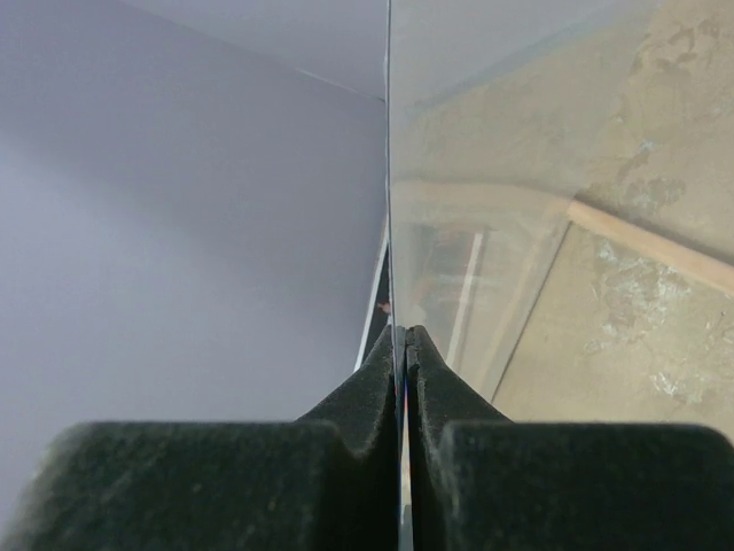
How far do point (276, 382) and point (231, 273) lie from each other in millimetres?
215

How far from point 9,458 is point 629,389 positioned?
866 mm

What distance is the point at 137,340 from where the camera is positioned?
0.834m

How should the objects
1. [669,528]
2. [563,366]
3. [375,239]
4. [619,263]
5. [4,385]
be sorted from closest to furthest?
[669,528] → [619,263] → [563,366] → [4,385] → [375,239]

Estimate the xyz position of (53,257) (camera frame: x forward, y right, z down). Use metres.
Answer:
(0.786, -0.469, -0.026)

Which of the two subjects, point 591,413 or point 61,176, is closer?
point 591,413

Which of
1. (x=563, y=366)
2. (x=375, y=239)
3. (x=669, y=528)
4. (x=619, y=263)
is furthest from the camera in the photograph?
(x=375, y=239)

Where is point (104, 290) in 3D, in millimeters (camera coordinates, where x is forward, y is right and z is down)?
(813, -408, 25)

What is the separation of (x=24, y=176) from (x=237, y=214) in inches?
11.89

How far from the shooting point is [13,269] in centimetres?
76.9

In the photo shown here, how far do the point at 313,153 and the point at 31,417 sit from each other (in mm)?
614

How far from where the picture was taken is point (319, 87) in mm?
919

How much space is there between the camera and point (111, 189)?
0.809m

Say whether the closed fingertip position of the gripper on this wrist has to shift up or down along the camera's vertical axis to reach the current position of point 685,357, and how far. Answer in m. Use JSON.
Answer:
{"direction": "down", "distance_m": 0.046}

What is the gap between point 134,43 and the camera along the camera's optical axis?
807 millimetres

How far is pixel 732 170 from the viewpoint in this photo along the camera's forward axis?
353 mm

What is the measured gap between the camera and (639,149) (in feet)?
1.427

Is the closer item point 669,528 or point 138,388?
point 669,528

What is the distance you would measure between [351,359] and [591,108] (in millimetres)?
642

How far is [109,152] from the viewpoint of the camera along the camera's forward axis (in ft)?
2.637

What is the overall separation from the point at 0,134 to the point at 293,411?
62.4 centimetres

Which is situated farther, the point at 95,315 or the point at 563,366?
the point at 95,315

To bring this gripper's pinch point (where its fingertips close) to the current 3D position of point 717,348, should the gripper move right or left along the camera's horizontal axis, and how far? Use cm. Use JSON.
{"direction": "right", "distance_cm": 24.6}

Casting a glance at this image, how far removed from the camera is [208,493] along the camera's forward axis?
3.2 centimetres

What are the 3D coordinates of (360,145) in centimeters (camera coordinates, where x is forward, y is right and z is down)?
(95.4, -1.0, -24.7)

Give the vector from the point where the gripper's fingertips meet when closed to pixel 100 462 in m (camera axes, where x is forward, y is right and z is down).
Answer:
(-0.115, -0.029, -0.005)

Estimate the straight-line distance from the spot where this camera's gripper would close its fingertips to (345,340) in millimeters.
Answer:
828
